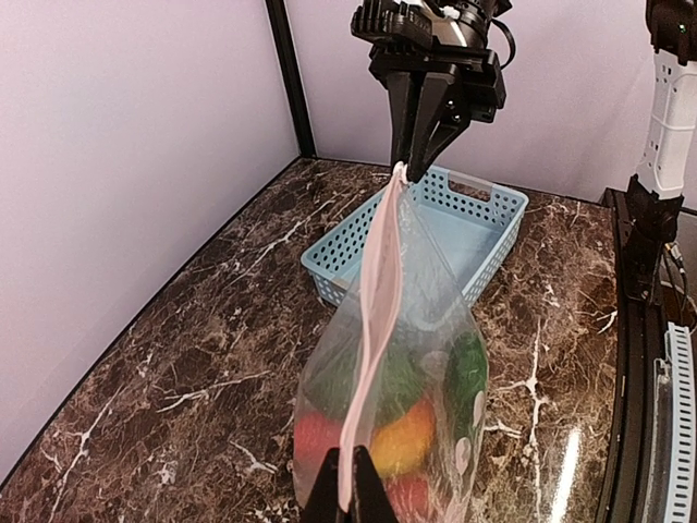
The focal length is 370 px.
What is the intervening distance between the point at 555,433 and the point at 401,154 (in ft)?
1.11

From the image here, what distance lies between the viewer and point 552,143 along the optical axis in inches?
25.26

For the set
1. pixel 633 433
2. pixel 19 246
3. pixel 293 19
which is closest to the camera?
pixel 633 433

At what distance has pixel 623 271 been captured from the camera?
0.47 metres

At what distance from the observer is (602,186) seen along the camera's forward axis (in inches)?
25.08

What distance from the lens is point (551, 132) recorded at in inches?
24.80

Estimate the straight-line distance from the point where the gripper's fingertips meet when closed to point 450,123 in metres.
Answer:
0.26

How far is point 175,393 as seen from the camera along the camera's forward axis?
1.493 feet

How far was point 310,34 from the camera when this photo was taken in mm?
731

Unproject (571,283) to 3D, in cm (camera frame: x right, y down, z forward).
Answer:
(34.3, 3.0, 48.1)

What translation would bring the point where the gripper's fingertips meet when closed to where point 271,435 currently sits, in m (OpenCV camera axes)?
(-0.081, 0.145, 0.306)

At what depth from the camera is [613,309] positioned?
16.95 inches

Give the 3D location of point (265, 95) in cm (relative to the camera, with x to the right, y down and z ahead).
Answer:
(-16.8, -37.8, 77.4)

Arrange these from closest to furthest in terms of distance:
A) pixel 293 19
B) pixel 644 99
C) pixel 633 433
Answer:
pixel 633 433, pixel 644 99, pixel 293 19

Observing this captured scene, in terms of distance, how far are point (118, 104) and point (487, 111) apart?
53.3 centimetres

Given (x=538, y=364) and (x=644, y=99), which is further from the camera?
(x=644, y=99)

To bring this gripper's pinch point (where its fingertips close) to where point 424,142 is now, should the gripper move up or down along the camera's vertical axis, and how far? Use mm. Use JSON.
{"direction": "up", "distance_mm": 139}

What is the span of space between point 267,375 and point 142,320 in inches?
10.46

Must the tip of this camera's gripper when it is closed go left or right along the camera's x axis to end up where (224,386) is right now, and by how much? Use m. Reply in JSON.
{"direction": "left", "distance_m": 0.153}

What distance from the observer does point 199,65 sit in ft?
1.97

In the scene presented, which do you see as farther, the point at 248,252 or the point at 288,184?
the point at 288,184

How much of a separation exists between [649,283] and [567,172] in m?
0.32

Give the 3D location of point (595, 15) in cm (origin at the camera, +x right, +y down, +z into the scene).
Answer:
(44.4, -42.9, 44.2)

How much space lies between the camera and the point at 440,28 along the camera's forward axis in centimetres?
23.2

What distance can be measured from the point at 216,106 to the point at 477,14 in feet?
1.85

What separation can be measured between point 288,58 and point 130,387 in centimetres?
74.9
